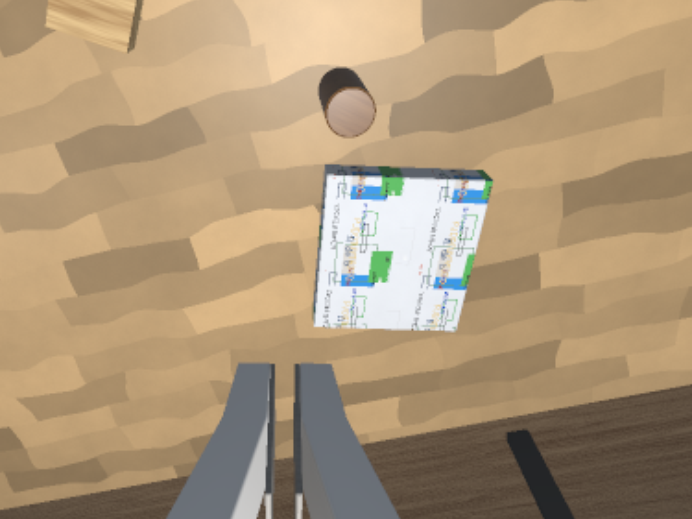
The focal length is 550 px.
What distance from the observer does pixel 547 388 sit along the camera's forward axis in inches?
24.14

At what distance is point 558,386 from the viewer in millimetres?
613

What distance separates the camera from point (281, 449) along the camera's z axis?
621 millimetres

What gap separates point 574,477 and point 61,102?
6.692ft

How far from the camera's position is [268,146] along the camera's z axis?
449mm

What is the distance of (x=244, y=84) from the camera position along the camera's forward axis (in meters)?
0.422

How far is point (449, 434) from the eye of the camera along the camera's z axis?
181.1cm

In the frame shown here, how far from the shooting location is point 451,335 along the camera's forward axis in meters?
0.565

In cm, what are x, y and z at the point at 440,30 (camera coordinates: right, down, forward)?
(6.8, -17.0, 42.3)

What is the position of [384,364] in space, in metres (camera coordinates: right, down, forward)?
(0.037, 0.109, 0.575)

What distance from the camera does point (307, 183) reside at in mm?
468
